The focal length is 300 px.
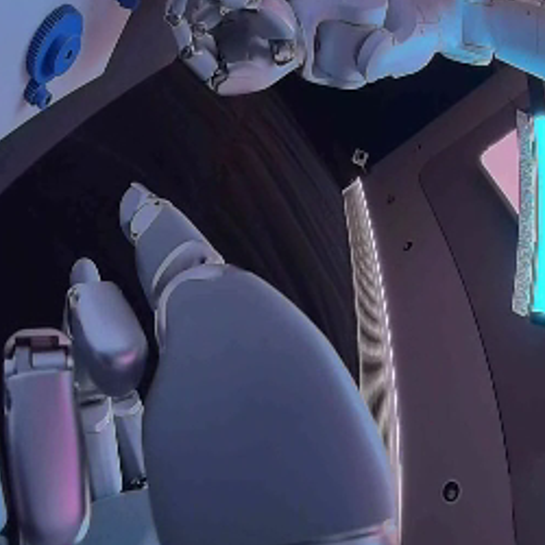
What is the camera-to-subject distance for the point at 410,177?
272.5 centimetres

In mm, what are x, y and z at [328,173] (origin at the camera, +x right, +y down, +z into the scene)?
(597, -809, 3048)

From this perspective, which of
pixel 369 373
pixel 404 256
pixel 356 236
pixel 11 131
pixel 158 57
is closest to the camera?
pixel 11 131

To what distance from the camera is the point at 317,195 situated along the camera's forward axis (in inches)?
96.75

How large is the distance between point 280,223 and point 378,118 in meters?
2.128

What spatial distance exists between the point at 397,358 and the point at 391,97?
222.4cm

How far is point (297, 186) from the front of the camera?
208.1cm

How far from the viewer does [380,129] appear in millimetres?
3040

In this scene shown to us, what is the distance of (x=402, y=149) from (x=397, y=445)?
248.3 cm

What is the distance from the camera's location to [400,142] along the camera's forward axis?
10.213 ft

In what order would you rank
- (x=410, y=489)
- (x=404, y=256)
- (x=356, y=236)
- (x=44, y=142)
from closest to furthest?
(x=44, y=142) → (x=410, y=489) → (x=404, y=256) → (x=356, y=236)

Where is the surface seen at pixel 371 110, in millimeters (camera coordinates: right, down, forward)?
(1098, -1334, 2959)

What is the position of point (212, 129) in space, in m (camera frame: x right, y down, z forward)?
(-0.255, -0.546, 1.326)

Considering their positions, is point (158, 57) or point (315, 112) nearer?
point (158, 57)

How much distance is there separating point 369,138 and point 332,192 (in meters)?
0.678

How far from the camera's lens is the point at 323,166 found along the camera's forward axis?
3.021 metres

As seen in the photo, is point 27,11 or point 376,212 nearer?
point 27,11

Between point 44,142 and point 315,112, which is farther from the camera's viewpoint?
point 315,112

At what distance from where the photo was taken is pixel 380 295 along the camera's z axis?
218.6cm

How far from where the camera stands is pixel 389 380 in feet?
5.707

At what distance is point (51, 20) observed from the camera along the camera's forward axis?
0.497 feet

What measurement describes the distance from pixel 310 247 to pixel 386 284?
756 millimetres

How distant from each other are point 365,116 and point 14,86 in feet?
10.748
